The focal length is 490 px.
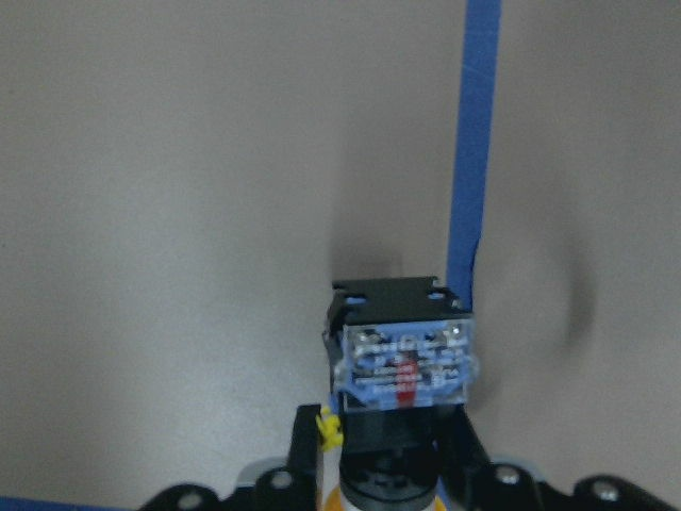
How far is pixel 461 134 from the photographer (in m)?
0.156

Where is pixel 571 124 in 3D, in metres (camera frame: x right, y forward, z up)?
(0.071, 0.151, 0.041)

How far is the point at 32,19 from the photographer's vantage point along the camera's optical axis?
0.165m

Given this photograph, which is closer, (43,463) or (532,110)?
(532,110)

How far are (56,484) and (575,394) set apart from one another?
20.3 centimetres

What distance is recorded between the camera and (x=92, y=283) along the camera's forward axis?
0.592ft

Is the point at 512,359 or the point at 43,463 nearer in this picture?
the point at 512,359

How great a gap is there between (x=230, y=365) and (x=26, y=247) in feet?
0.285

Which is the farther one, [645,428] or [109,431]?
[109,431]

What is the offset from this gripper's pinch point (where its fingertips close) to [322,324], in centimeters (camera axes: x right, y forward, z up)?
(-1.9, 1.3, 3.4)

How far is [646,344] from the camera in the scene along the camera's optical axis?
0.162 metres

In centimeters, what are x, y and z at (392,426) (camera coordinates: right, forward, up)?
(1.4, 13.4, -4.6)

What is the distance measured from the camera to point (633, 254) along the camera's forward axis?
157mm

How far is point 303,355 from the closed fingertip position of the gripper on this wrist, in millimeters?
38

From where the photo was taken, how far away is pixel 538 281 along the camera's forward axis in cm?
16.2

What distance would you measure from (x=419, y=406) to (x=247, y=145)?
0.323 ft

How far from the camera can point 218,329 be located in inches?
7.01

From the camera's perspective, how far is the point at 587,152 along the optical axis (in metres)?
0.153

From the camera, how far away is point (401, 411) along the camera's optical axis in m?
0.134

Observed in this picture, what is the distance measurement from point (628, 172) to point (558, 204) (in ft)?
0.074

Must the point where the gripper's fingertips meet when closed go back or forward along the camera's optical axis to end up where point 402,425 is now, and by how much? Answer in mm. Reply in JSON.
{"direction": "back", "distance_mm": 26}

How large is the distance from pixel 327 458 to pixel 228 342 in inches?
2.18

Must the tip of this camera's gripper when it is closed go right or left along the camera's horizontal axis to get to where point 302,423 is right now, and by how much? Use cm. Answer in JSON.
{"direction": "left", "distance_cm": 2.4}

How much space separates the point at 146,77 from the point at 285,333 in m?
0.099

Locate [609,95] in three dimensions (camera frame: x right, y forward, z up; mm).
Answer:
(81, 149, 49)
